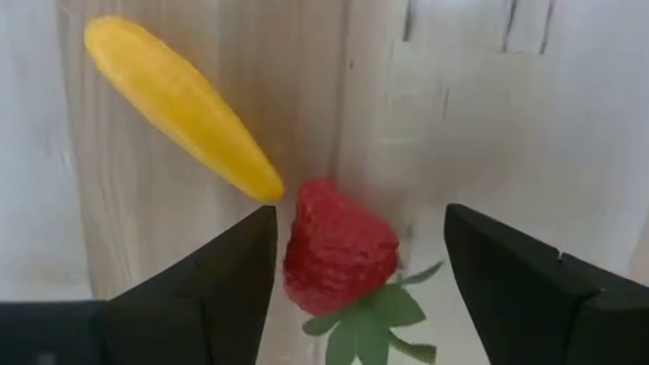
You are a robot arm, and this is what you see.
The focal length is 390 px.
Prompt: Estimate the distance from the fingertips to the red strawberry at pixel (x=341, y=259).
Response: About 1.6 centimetres.

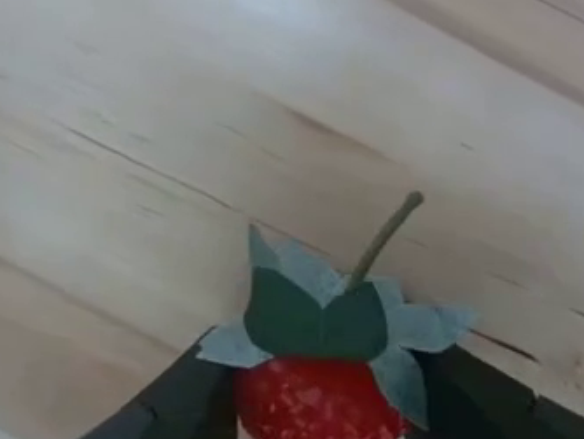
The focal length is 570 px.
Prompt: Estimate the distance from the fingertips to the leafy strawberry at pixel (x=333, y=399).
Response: About 2.0 centimetres.

